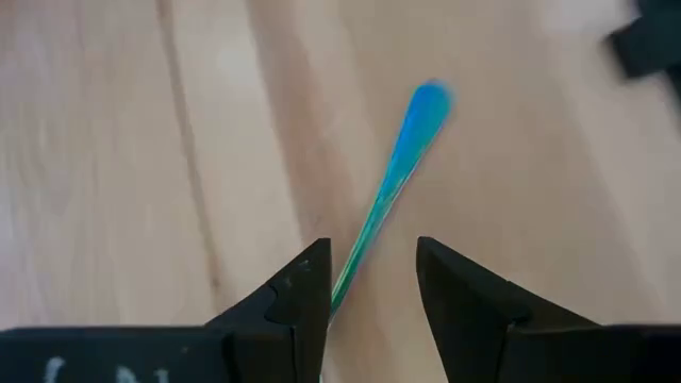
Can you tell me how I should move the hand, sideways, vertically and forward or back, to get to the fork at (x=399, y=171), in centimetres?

right 1.7 cm / up 0.9 cm / forward 6.4 cm

